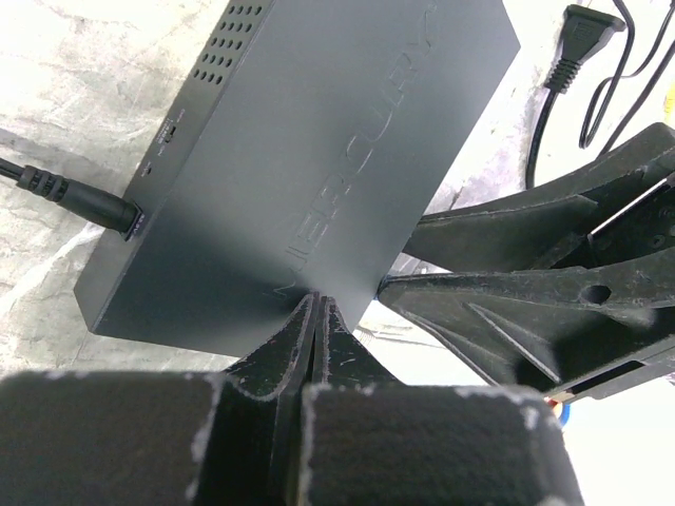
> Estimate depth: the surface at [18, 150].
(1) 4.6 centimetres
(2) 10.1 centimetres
2
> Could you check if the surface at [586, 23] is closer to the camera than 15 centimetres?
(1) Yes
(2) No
2
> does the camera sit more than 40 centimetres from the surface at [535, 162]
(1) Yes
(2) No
2
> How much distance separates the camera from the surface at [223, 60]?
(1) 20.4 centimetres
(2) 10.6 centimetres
2
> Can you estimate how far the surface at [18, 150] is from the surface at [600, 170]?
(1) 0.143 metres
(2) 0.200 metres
2
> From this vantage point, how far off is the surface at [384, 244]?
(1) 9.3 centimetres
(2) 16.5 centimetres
2
